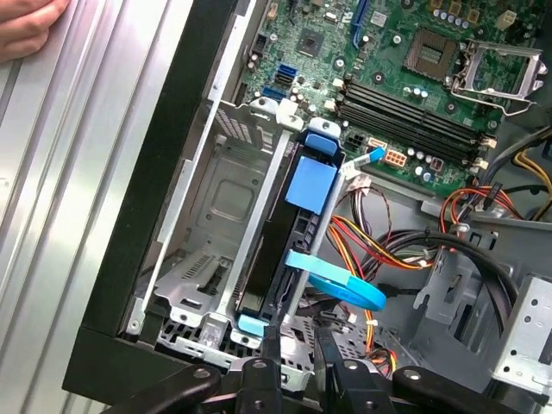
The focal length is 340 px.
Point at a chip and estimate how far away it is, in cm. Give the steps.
Position in the image: (429, 55)
Opposite edges: (410, 46), (450, 62)
Size in the image = √((450 − 410)² + (62 − 46)²) = 43 px
Physical size ≈ 4.2 cm
Distance from the camera = focal length × physical size ÷ size in the image = 340 × 4.2 ÷ 43 = 33.2 cm
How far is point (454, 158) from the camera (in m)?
0.327
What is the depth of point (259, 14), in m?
0.308
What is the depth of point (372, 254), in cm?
27.2
